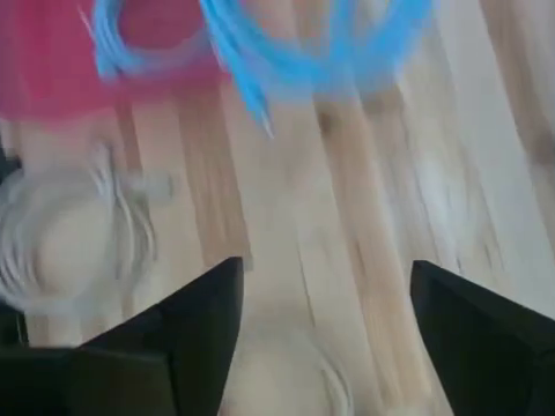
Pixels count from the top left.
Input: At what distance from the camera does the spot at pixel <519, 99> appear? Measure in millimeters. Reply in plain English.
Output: From where the picture was taken, the spot at pixel <519, 99> is about 334 mm away.
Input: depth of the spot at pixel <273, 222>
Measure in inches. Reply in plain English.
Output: From the lens, the spot at pixel <273, 222> is about 13.9 in away.
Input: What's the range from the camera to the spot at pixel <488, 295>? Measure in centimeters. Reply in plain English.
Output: Relative to the camera, the spot at pixel <488, 295> sits at a depth of 7.6 cm.
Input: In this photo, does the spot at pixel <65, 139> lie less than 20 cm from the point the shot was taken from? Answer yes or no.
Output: No
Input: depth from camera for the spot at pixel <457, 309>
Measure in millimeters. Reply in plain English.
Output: The distance between the lens and the spot at pixel <457, 309> is 77 mm.
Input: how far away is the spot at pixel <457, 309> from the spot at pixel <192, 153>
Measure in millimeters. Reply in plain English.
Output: The straight-line distance between the spot at pixel <192, 153> and the spot at pixel <457, 309> is 326 mm.
